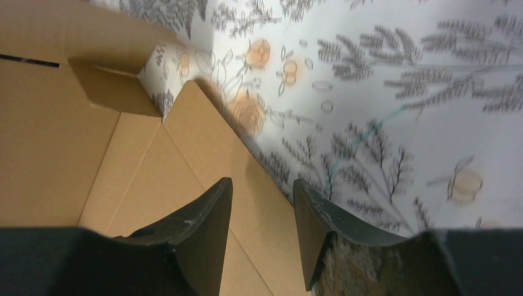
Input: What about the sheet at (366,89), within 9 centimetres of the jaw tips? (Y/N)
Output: Y.
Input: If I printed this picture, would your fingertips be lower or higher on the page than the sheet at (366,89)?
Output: Lower.
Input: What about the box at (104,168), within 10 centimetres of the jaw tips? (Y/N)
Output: N.
